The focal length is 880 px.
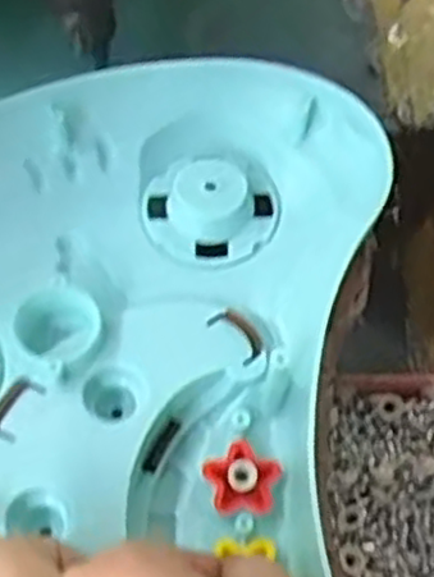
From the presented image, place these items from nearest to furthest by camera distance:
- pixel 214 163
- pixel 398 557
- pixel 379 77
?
pixel 398 557 < pixel 214 163 < pixel 379 77

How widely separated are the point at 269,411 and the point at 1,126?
5.75 inches

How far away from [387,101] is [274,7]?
87 mm

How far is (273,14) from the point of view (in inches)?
18.69

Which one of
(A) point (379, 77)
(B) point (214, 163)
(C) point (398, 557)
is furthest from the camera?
(A) point (379, 77)

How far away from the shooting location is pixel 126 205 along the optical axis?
35.0 centimetres

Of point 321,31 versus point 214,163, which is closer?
point 214,163

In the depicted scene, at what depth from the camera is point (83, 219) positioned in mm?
344

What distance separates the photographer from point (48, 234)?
341mm

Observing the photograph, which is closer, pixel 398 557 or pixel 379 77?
pixel 398 557

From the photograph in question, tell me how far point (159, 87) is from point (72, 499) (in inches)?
6.35

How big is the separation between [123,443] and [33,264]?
0.276ft

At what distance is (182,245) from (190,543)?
0.371ft

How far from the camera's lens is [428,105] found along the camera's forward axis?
441 mm

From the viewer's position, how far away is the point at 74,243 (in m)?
0.340

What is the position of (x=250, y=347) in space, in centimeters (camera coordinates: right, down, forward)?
(1.2, 2.1, 31.4)

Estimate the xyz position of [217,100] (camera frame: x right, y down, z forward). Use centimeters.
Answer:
(0.0, -7.3, 35.3)

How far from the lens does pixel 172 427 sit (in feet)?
1.044

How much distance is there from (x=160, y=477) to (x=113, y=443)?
25mm

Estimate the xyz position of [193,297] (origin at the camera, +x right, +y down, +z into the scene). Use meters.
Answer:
(-0.009, 0.004, 0.325)

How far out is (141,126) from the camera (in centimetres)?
35.1

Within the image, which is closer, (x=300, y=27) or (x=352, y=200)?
(x=352, y=200)

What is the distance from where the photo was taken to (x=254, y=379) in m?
0.309
